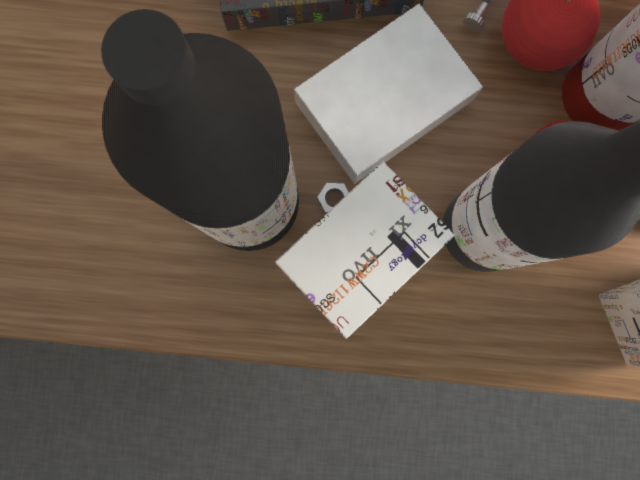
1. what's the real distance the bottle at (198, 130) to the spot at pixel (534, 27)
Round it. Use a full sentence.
The distance of the bottle at (198, 130) from the spot at pixel (534, 27) is about 34 cm.
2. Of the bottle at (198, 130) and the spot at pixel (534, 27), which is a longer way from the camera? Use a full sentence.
Of the bottle at (198, 130) and the spot at pixel (534, 27), the more distant from the viewpoint is the spot at pixel (534, 27).
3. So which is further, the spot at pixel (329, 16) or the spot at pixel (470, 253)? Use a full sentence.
Checking the spot at pixel (329, 16) against the spot at pixel (470, 253), the farther from the camera turns out to be the spot at pixel (329, 16).
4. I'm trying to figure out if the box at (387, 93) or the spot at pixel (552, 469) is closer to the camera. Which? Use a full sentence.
Comparing the box at (387, 93) with the spot at pixel (552, 469), the nearer to the camera is the box at (387, 93).
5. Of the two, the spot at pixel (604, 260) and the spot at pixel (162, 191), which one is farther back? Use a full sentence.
Comparing the spot at pixel (162, 191) and the spot at pixel (604, 260), the more distant object is the spot at pixel (604, 260).
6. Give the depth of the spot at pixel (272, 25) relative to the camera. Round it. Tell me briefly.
The depth of the spot at pixel (272, 25) is 53 cm.
